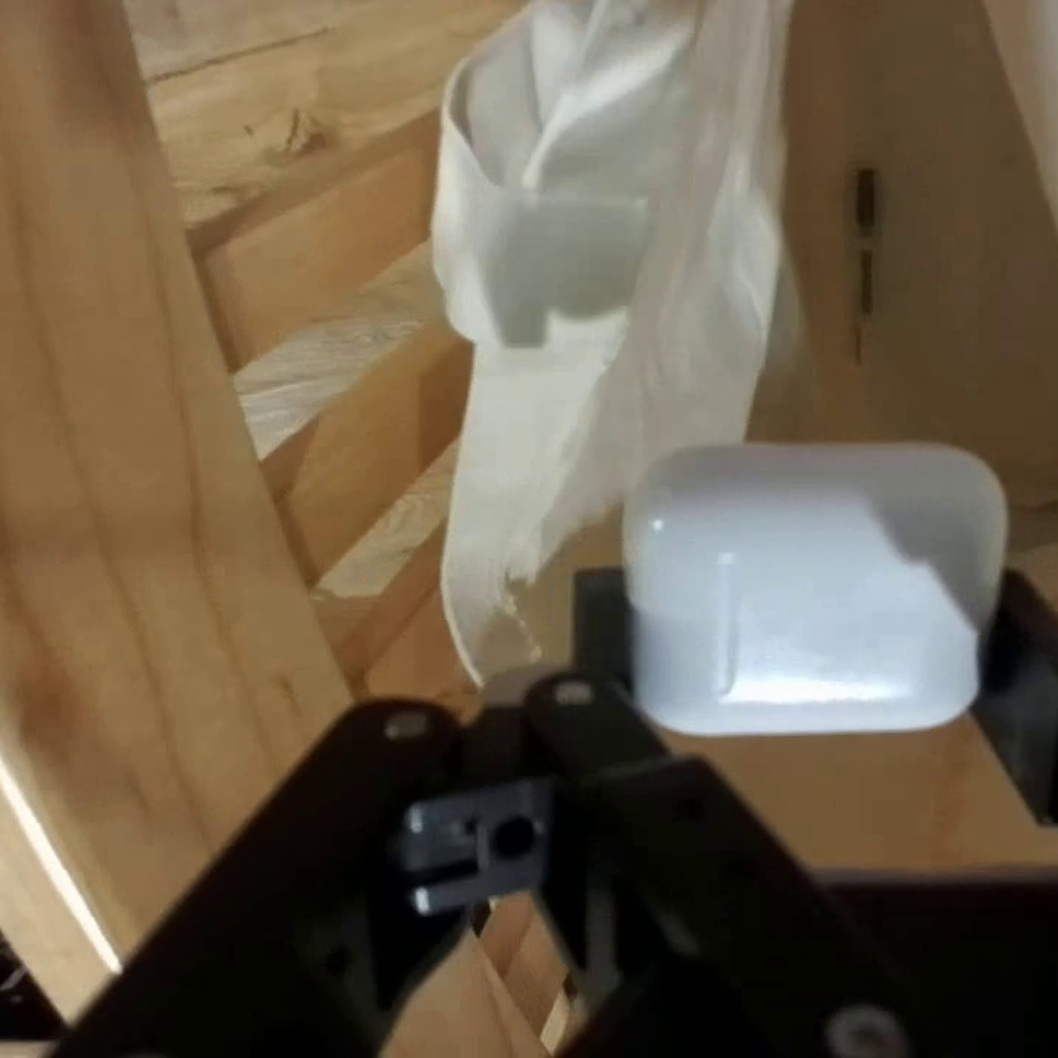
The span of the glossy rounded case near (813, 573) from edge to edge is 54 mm.
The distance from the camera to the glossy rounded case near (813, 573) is 150 mm.
